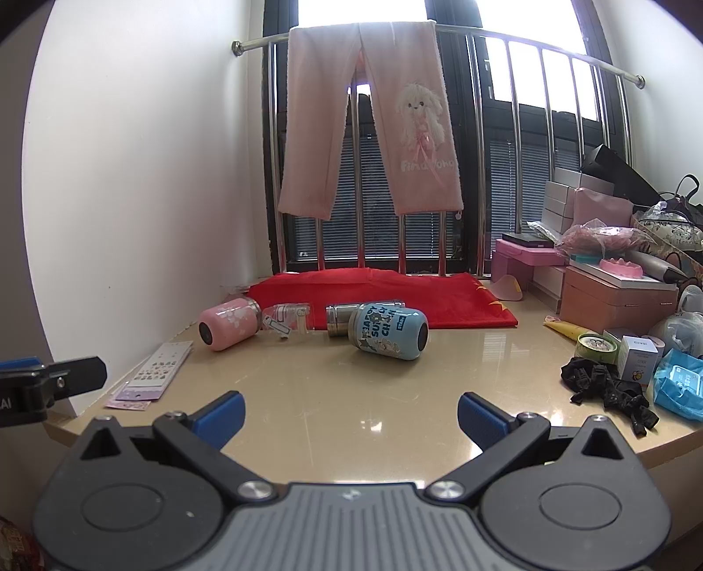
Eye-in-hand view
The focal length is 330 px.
39 millimetres wide hole, the pink cup at column 228, row 324 pass or not
Answer yes or no. Answer: no
